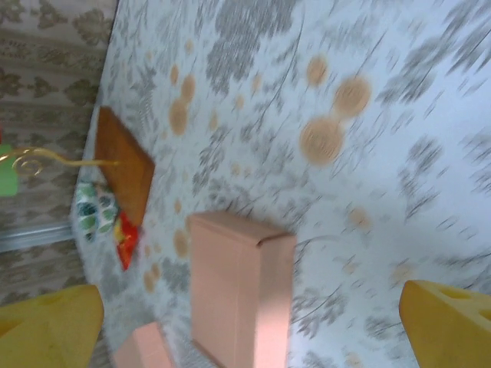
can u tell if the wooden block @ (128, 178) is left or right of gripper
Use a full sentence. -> Horizontally, the wooden block @ (128, 178) is offset from the gripper to the left.
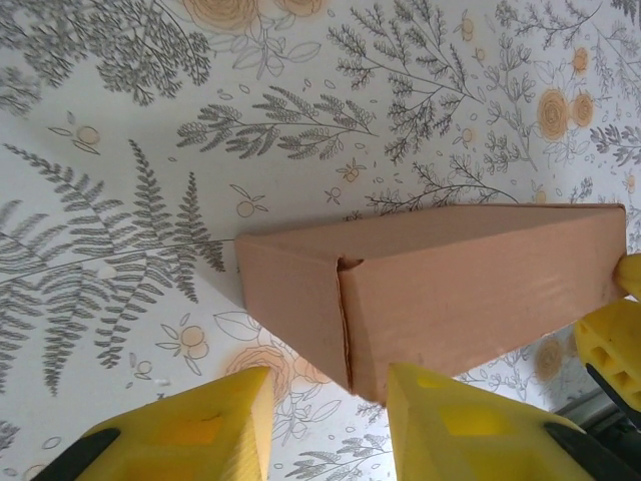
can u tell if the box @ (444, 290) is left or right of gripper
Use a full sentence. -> Horizontally, the box is offset from the gripper to the right.
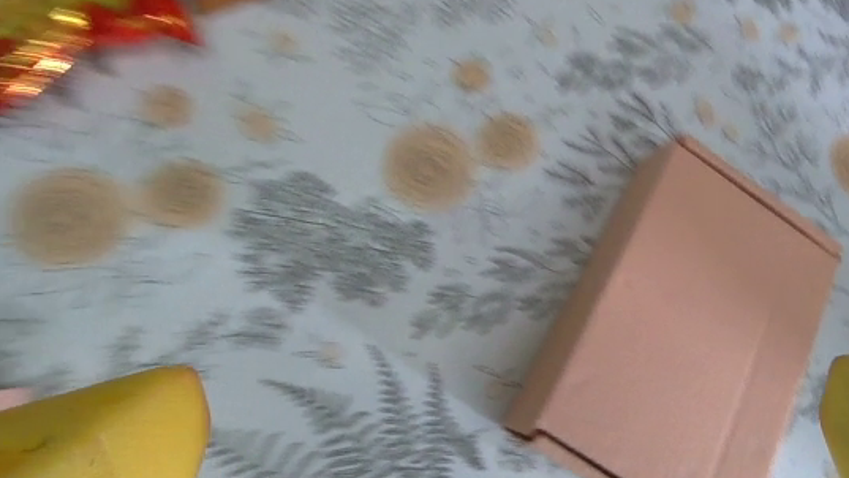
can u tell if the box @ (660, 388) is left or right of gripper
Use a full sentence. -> Horizontally, the box @ (660, 388) is offset from the gripper to the right.
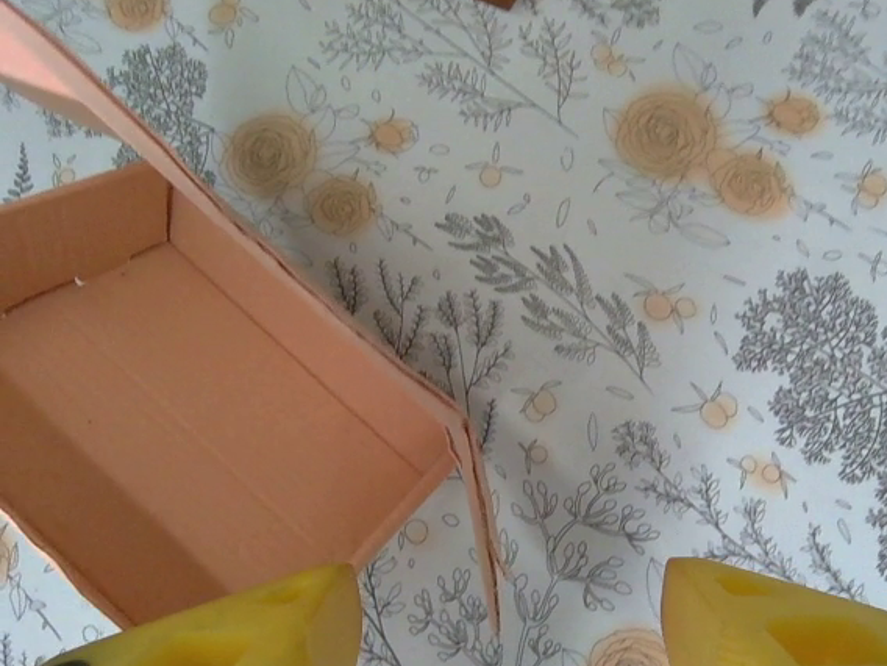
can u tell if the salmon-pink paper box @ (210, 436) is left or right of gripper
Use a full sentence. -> Horizontally, the salmon-pink paper box is offset from the gripper to the left.
